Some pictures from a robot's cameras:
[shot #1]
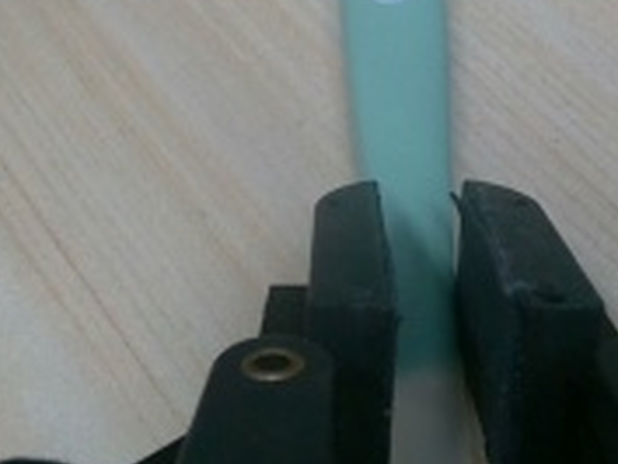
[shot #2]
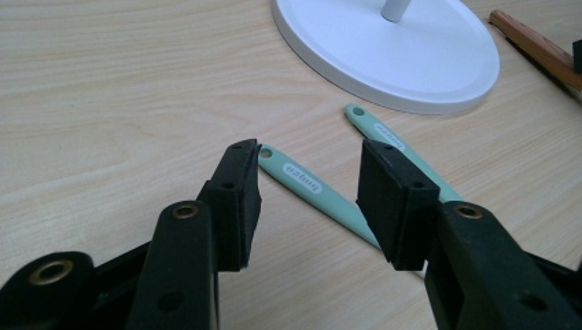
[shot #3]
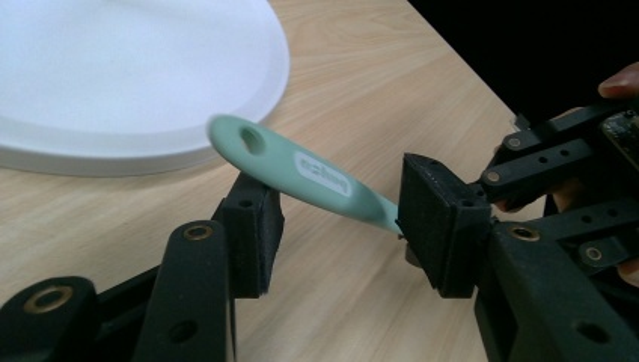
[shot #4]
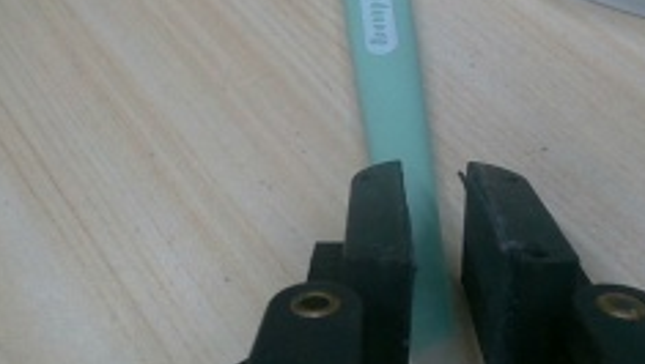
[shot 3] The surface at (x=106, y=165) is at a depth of 12.0cm.
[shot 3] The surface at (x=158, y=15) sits 17.1cm from the camera.
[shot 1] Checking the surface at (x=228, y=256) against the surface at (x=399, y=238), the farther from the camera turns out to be the surface at (x=228, y=256).
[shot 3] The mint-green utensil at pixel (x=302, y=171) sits 9.3cm from the camera.
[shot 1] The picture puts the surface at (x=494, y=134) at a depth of 12.1cm.
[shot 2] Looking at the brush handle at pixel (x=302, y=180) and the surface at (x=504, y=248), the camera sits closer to the surface at (x=504, y=248).
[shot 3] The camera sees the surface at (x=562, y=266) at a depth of 6.2cm.
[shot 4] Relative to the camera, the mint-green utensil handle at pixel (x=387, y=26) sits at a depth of 13.3cm.
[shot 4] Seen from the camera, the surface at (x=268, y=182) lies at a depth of 13.1cm.
